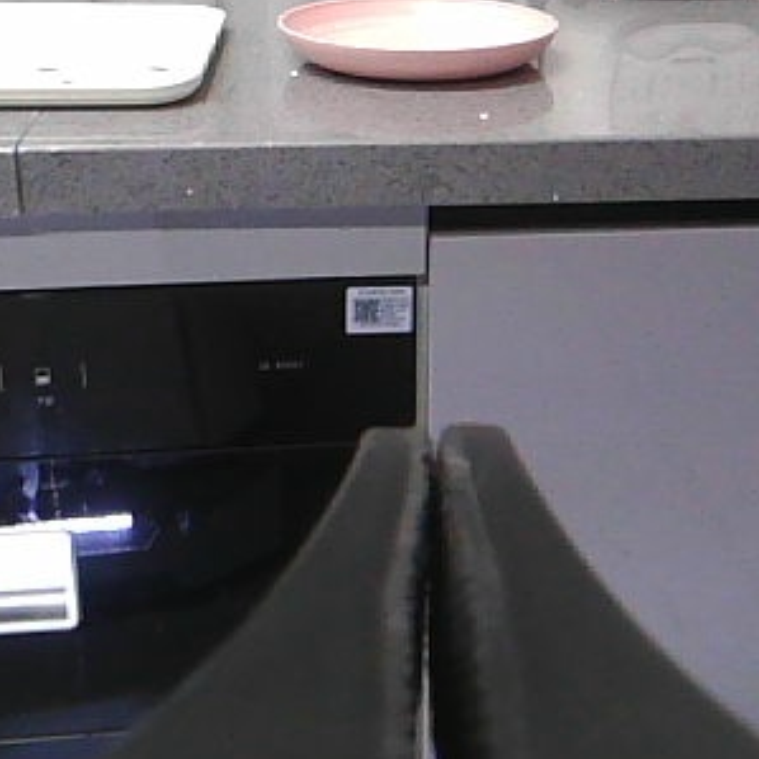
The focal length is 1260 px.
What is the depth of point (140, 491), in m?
0.796
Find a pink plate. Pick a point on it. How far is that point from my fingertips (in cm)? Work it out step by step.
Where the fingertips would meet: pixel (432, 522), depth ≈ 12.0 cm
Pink plate: pixel (450, 24), depth ≈ 94.0 cm
Ahead = object depth − fingertip depth = 94.0 − 12.0 = 82.0 cm
Right of the fingertips ≈ 1.4 cm
Down from the fingertips ≈ -16.8 cm
Distance = √(ahead² + right² + down²) = √(82.0² + 1.4² + (-16.8)²) = 83.7 cm
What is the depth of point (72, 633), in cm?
82.3
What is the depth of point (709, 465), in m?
0.825
